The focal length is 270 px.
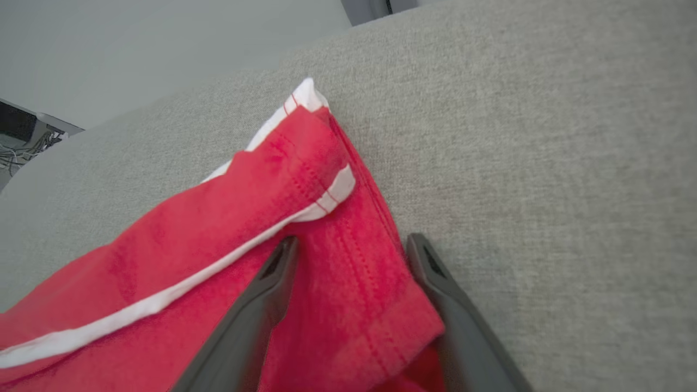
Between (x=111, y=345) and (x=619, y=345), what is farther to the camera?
(x=111, y=345)

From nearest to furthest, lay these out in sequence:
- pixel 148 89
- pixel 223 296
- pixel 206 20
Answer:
pixel 223 296
pixel 206 20
pixel 148 89

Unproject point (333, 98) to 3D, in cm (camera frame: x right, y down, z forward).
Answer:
(-0.7, -6.0, 13.4)

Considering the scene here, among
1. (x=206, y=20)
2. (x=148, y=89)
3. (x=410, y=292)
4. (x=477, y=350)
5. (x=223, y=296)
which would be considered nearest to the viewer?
(x=477, y=350)

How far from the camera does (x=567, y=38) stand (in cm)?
9.8

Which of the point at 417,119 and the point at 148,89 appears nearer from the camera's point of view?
the point at 417,119

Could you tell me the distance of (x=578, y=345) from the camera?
0.221 feet

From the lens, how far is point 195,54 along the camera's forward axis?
527mm

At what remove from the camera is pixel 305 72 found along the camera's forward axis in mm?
154

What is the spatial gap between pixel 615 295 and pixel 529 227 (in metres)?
0.027

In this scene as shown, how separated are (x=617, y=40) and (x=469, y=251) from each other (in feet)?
0.311

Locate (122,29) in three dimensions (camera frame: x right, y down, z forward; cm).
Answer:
(-42.2, -35.7, 47.7)

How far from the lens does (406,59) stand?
12.6 centimetres

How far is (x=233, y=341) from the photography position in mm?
63

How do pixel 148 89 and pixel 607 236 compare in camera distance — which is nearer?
pixel 607 236

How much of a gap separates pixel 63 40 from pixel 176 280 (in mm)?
746

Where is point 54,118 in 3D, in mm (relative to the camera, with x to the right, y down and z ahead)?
(-880, -302, 760)

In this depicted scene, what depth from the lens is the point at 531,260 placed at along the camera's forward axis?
7.8cm

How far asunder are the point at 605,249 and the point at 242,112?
177 millimetres

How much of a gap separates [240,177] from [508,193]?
3.73 inches

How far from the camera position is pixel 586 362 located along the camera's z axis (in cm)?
6.6

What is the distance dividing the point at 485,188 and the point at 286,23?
0.512m

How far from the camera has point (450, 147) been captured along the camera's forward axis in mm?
100
